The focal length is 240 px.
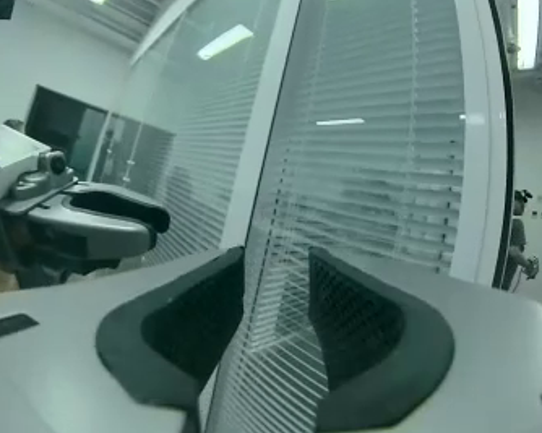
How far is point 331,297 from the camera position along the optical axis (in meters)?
0.11

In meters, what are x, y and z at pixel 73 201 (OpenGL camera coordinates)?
(-0.199, 0.002, -0.217)

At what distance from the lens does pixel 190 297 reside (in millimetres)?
75

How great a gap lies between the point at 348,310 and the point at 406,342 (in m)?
0.04

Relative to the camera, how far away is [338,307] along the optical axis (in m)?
0.10

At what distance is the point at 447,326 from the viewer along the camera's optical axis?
5.6cm

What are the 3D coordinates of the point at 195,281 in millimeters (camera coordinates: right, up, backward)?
(-23, -21, -78)

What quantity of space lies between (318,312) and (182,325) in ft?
0.21

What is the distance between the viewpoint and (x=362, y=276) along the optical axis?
9.1 centimetres

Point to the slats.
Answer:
(383, 128)

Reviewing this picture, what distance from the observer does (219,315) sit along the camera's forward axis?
0.316 ft

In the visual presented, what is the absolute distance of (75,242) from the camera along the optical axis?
0.18 metres

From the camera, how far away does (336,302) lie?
104 millimetres

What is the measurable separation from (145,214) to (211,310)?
19.2 centimetres
